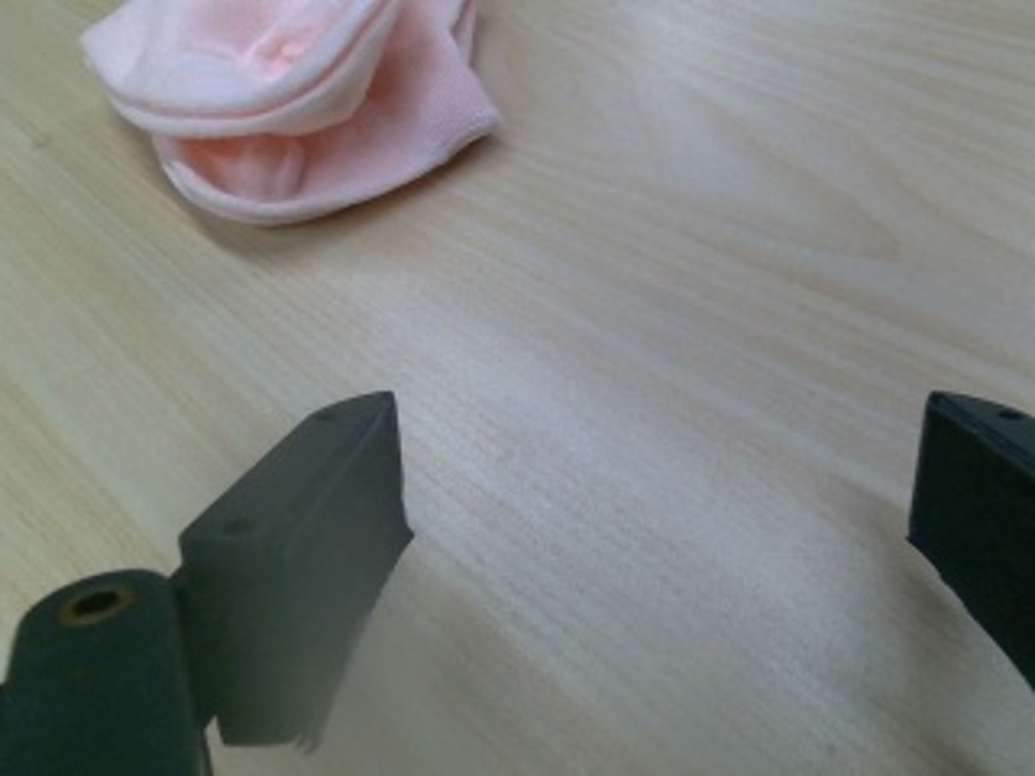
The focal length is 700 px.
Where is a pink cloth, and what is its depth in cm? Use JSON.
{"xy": [305, 101], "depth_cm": 14.1}
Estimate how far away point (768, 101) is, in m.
0.167
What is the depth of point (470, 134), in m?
0.163
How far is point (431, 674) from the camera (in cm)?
11.0
